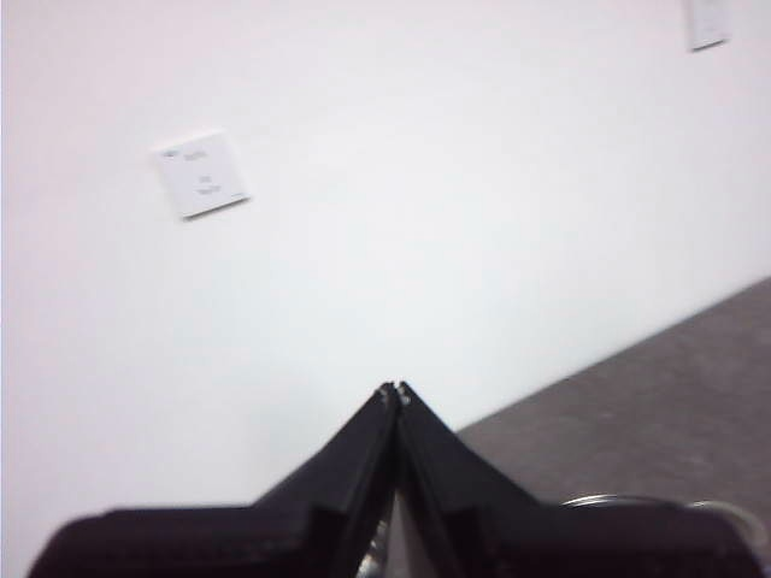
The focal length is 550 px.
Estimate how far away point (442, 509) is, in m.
0.08
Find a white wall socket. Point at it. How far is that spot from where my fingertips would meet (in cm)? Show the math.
Where the fingertips would meet: at (394, 400), depth ≈ 13.3 cm
White wall socket: at (201, 174), depth ≈ 68.5 cm
Ahead = object depth − fingertip depth = 68.5 − 13.3 = 55.2 cm
Right of the fingertips ≈ -24.0 cm
Down from the fingertips ≈ -17.2 cm
Straight-line distance = √(ahead² + right² + down²) = √(55.2² + (-24.0)² + (-17.2)²) = 62.6 cm
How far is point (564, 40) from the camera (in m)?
0.80
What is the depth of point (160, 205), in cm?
68.1
